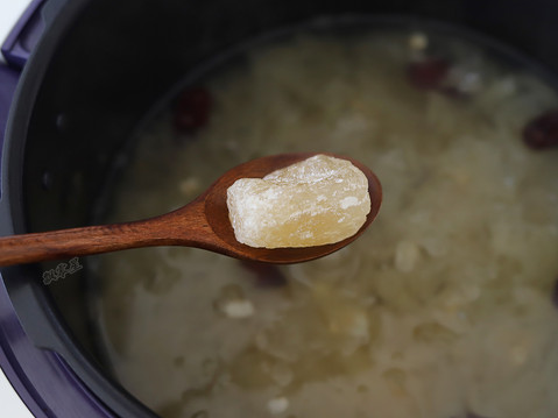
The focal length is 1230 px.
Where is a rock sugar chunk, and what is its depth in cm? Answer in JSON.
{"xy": [299, 204], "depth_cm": 38.4}
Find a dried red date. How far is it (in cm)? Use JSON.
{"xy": [557, 128], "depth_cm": 45.9}
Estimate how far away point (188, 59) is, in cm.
46.2
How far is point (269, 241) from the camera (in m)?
0.386
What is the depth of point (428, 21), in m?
0.481
